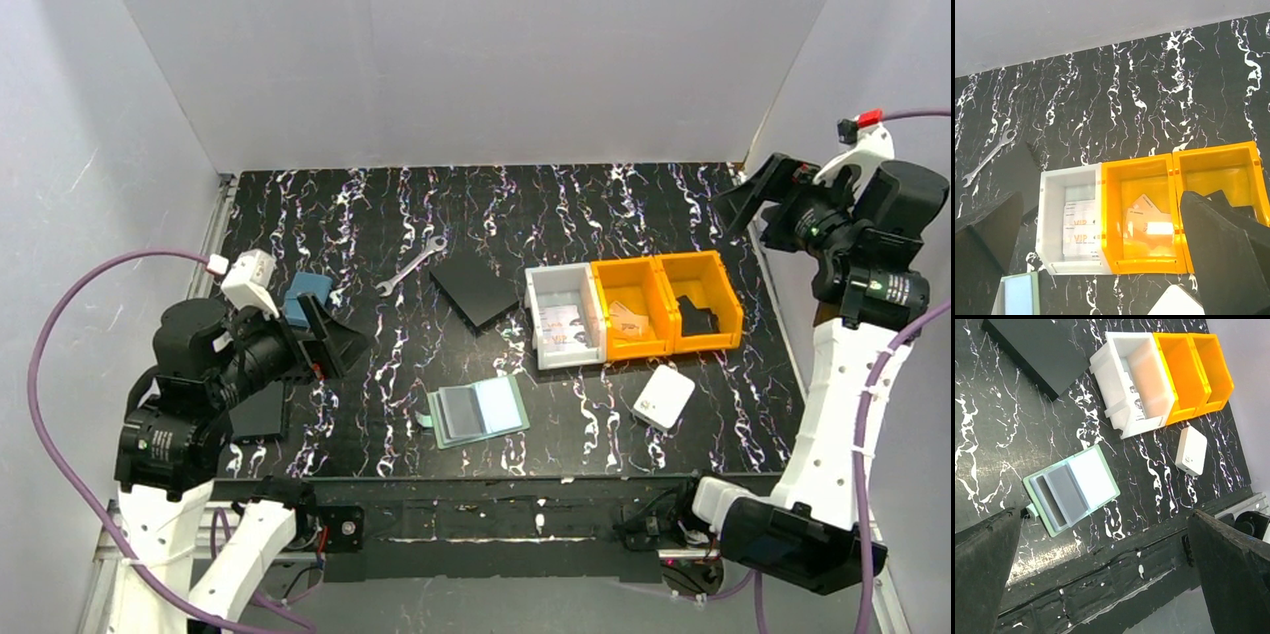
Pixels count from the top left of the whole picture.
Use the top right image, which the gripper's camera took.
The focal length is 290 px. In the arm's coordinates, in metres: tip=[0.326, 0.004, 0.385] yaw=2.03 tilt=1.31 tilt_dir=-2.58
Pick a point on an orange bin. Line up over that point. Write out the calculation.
Orange bin: pixel (1106, 216)
Going straight down, the gripper lands at: (1176, 250)
Offset right in the picture ~ -0.101 m
Offset up in the picture ~ 0.058 m
Picture right, in the arm's axes = (cos(yaw), sin(yaw)) = (cos(2.03), sin(2.03)) = (-0.443, 0.896)
Picture up, in the arm's axes = (-sin(yaw), cos(yaw)) = (-0.896, -0.443)
Move = offset right * picture right + offset up * picture up = -0.101 * (-0.443, 0.896) + 0.058 * (-0.896, -0.443) = (-0.007, -0.116) m
Goal = tip + move = (0.326, 0.004) + (-0.007, -0.116) = (0.319, -0.112) m
Length of the move = sqrt((-0.007)**2 + (-0.116)**2) = 0.116 m
Lined up already (within 0.02 m)? 0.116 >= 0.02, so no
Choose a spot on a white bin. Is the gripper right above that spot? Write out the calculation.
White bin: pixel (1048, 220)
Going straight down, the gripper lands at: (1176, 250)
Offset right in the picture ~ -0.220 m
Offset up in the picture ~ 0.065 m
Picture right, in the arm's axes = (cos(yaw), sin(yaw)) = (cos(2.03), sin(2.03)) = (-0.443, 0.896)
Picture up, in the arm's axes = (-sin(yaw), cos(yaw)) = (-0.896, -0.443)
Move = offset right * picture right + offset up * picture up = -0.220 * (-0.443, 0.896) + 0.065 * (-0.896, -0.443) = (0.039, -0.226) m
Goal = tip + move = (0.326, 0.004) + (0.039, -0.226) = (0.365, -0.222) m
Length of the move = sqrt(0.039**2 + (-0.226)**2) = 0.229 m
Lined up (within 0.02 m)? 0.229 >= 0.02, so no
